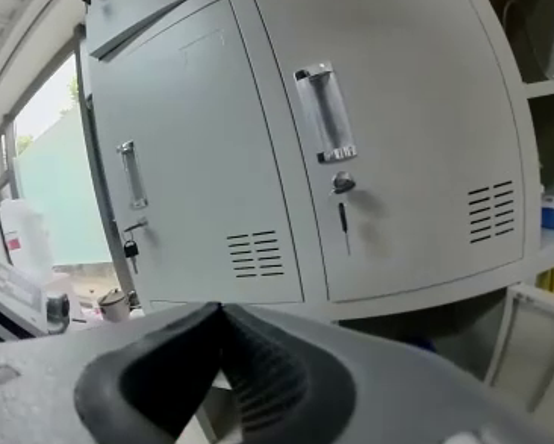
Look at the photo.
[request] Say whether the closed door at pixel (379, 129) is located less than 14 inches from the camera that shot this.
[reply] Yes.
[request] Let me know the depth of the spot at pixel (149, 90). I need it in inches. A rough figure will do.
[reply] Around 10 inches.
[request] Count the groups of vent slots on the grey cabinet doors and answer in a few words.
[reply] Two groups
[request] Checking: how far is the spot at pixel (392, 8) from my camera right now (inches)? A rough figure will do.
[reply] Depth: 8 inches.
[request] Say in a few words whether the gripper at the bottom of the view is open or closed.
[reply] Closed, fingertips touching
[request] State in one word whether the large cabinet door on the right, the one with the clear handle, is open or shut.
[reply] Shut
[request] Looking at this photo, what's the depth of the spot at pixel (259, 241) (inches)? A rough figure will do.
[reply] Around 12 inches.
